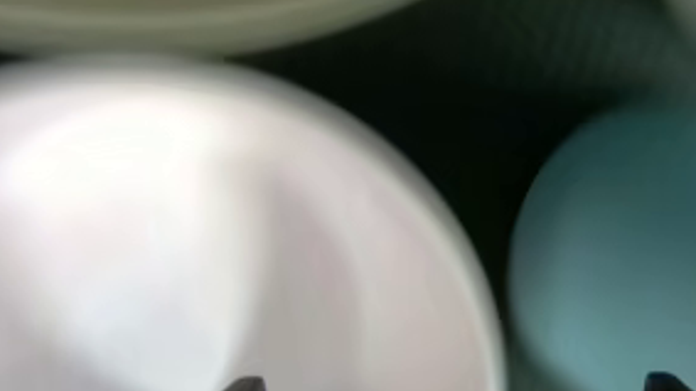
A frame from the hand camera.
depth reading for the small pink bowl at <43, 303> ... 16.7 cm
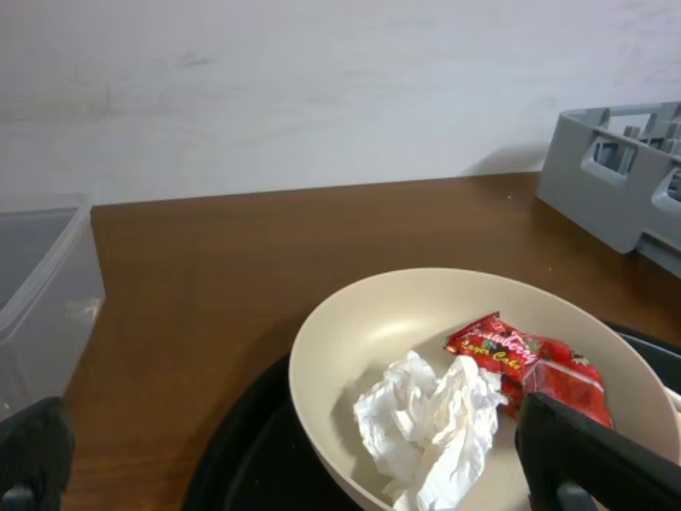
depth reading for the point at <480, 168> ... 65.7 cm
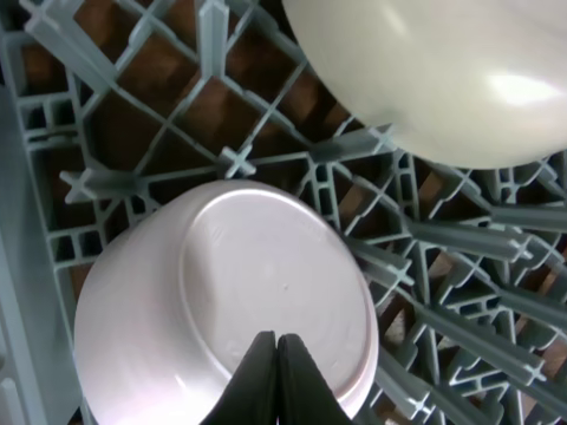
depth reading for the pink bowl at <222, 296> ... 11.8 cm
